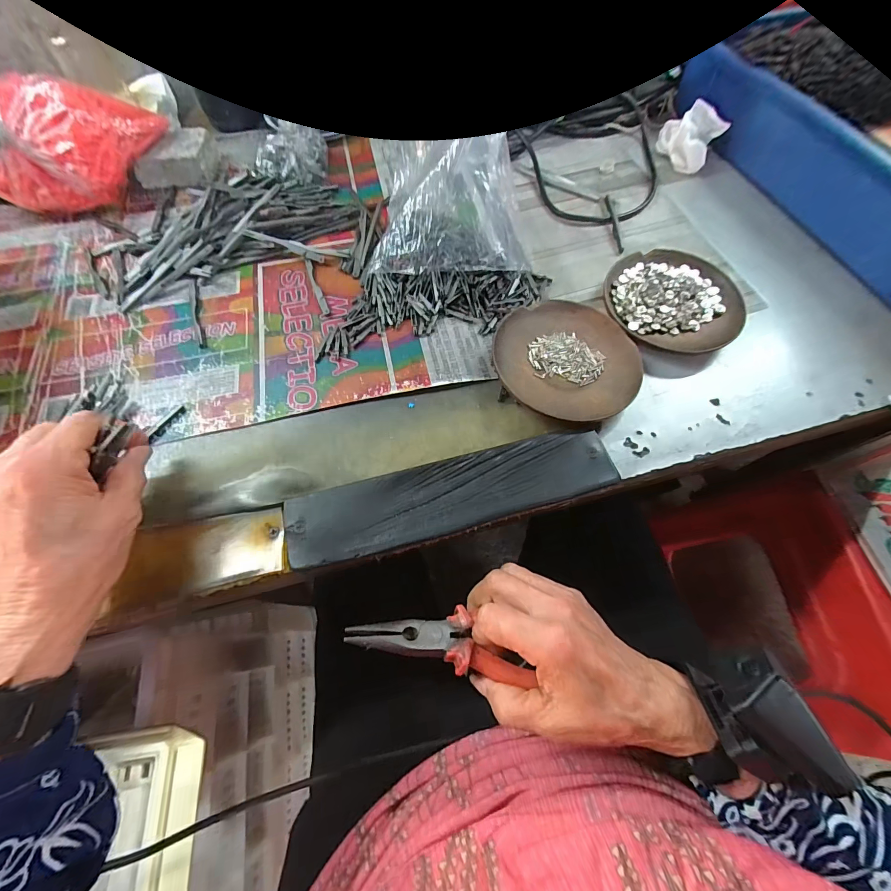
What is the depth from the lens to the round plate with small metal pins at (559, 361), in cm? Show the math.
Edge pixels: (493, 361), (642, 361)
Physical size across the line of sight ≈ 11.9 cm
Size in pixels = 642 − 493 = 149 px
Focal length ≈ 380 px
Depth = focal length × physical size / size in pixels = 380 × 11.9 / 149 = 30.3 cm
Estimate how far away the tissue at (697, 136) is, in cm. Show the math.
Edge pixels: (717, 112), (669, 161)
Physical size across the line of sight ≈ 7.5 cm
Size in pixels = √((717 − 669)² + (161 − 112)²) = 69 px
Depth = focal length × physical size / size in pixels = 380 × 7.5 / 69 = 41.3 cm
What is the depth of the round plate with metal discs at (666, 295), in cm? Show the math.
Edge pixels: (604, 302), (745, 302)
Physical size across the line of sight ≈ 12.4 cm
Size in pixels = 745 − 604 = 141 px
Depth = focal length × physical size / size in pixels = 380 × 12.4 / 141 = 33.4 cm
